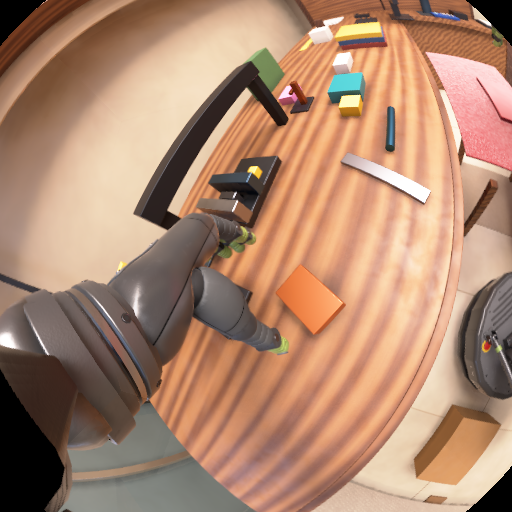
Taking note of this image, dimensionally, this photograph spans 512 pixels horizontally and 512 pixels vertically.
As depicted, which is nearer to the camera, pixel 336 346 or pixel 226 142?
pixel 336 346

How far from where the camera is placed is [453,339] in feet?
1.767

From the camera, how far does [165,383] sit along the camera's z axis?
0.420m

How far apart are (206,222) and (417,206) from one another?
0.314 meters

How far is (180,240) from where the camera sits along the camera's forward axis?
3.96 inches

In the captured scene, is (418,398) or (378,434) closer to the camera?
(378,434)

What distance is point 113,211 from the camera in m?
0.745

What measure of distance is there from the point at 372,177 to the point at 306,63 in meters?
0.759

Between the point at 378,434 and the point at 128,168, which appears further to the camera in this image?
the point at 128,168

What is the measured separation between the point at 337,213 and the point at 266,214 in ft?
0.483

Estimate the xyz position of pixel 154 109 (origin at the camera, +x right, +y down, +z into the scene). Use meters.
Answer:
(-0.508, -0.733, 0.718)

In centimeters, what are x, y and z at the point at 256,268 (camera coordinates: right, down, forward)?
(0.1, 2.4, 37.5)

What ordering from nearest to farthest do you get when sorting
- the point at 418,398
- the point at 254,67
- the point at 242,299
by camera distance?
the point at 242,299 → the point at 254,67 → the point at 418,398

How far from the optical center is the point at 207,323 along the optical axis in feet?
0.340

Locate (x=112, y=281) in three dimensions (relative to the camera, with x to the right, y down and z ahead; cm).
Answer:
(-6.6, 1.2, 7.4)

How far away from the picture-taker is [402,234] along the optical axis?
243mm

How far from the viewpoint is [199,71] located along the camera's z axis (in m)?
0.786

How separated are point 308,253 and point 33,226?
1.035 meters

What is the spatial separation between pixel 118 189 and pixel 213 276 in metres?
0.937

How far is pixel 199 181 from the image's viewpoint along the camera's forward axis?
61.7 centimetres

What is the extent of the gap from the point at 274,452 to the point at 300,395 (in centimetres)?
13.4

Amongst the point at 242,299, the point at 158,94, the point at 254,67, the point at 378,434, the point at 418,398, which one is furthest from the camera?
the point at 158,94

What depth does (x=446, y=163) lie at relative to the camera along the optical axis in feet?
0.694
